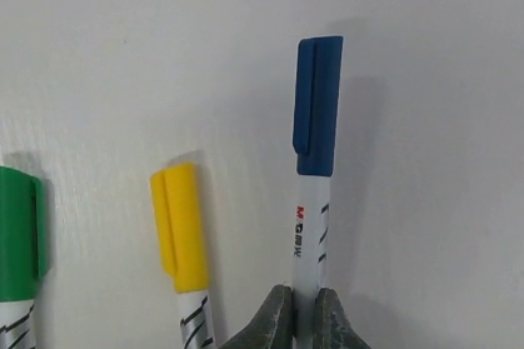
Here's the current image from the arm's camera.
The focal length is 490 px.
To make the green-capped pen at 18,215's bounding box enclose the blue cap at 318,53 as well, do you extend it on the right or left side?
right
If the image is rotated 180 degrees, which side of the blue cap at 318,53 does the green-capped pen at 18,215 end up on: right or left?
right
